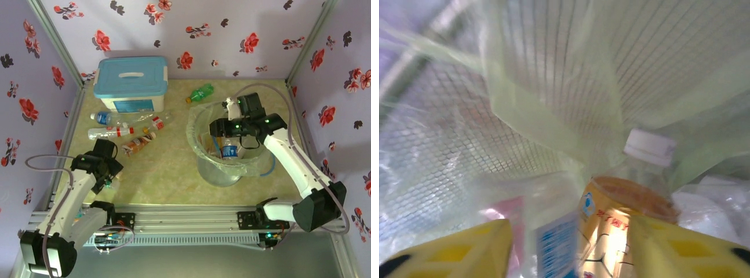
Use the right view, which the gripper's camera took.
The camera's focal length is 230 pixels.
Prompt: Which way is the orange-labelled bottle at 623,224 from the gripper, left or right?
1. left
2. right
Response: 2.

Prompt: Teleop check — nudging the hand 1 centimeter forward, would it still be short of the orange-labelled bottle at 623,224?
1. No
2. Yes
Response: 2.

